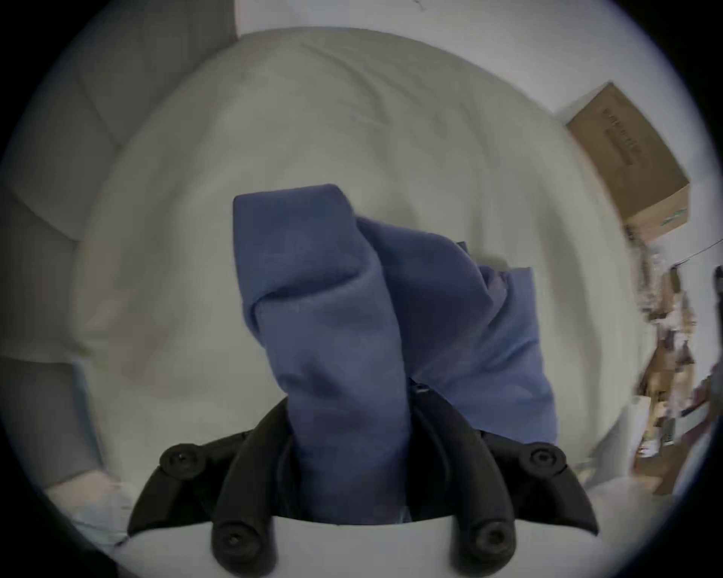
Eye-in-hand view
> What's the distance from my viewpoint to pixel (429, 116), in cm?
21.8 cm.
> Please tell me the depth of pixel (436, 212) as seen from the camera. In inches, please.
6.9 in.
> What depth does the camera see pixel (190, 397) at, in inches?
4.6 in.
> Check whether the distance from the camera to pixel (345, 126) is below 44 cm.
Yes.
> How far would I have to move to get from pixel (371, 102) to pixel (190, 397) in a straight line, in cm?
36.7 cm.
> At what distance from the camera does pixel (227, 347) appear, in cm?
13.1 cm.
